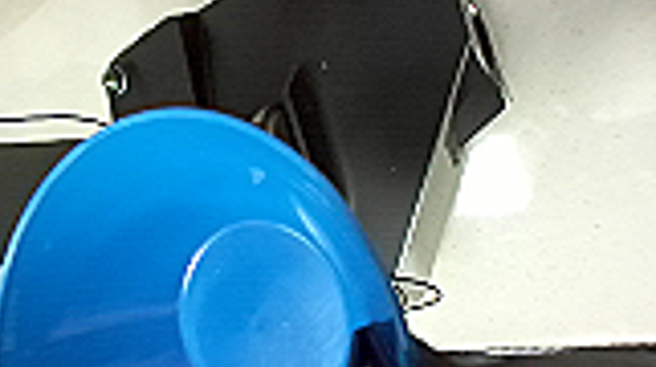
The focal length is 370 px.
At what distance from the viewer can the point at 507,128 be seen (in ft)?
2.185

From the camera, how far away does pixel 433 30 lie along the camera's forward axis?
1.364 ft

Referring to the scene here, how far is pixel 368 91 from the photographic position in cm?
45.4

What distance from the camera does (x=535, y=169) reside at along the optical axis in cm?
65.9

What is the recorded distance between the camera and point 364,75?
0.456 meters

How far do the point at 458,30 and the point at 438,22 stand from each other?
0.085ft

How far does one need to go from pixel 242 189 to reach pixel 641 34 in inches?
27.81

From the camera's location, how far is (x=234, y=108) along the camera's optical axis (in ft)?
2.000

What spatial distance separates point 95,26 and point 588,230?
1.382m

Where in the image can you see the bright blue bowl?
(165,258)

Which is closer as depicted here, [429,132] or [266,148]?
[266,148]

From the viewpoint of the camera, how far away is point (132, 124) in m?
0.137

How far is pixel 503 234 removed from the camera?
0.695 metres

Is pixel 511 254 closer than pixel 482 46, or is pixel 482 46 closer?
pixel 482 46

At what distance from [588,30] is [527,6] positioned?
0.103 m

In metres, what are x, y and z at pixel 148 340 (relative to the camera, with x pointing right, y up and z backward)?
(-0.084, -0.074, -0.173)

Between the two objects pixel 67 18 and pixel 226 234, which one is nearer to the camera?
pixel 226 234

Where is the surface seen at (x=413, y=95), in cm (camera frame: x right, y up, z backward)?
(9.9, 10.2, -42.7)
